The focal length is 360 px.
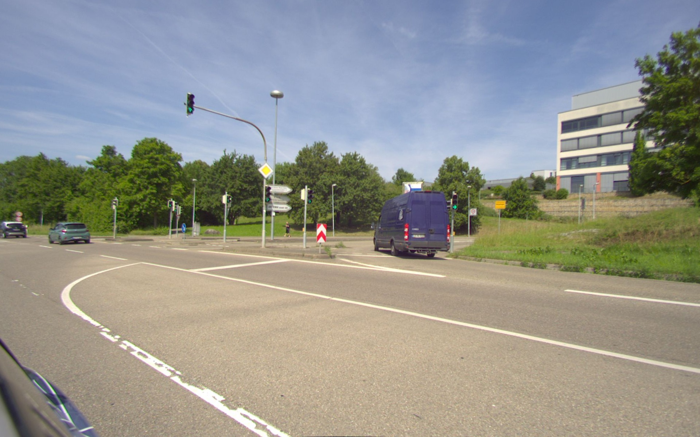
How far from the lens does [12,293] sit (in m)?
7.89

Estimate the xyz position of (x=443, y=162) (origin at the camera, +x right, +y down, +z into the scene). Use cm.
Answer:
(1394, -747, 5118)

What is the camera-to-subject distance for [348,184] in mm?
50205

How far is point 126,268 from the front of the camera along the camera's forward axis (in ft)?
39.1

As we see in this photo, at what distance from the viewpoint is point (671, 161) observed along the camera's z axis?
22.4 m

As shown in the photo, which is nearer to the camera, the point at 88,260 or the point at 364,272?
the point at 364,272

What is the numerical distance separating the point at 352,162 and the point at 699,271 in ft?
140

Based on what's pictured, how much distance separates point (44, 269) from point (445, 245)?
14196 millimetres

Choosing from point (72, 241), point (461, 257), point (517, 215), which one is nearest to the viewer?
point (461, 257)

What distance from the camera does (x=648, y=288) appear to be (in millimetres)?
7797

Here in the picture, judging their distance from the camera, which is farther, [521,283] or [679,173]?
[679,173]

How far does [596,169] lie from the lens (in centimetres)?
7550

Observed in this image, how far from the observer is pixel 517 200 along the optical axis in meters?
58.4

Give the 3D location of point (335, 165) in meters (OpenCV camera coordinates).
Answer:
(-1.32, -7.47, 53.76)

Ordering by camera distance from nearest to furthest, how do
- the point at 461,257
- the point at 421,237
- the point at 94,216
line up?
the point at 421,237, the point at 461,257, the point at 94,216

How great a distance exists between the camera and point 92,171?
54.8m

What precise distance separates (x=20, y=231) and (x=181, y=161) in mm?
27163

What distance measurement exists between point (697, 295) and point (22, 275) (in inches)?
654

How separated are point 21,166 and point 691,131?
9946cm

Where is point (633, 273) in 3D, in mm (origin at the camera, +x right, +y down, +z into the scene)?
(7605, 1439, 9562)

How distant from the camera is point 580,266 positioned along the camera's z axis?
10.6 metres

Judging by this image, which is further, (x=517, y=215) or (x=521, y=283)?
(x=517, y=215)

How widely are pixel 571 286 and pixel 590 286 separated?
505 mm
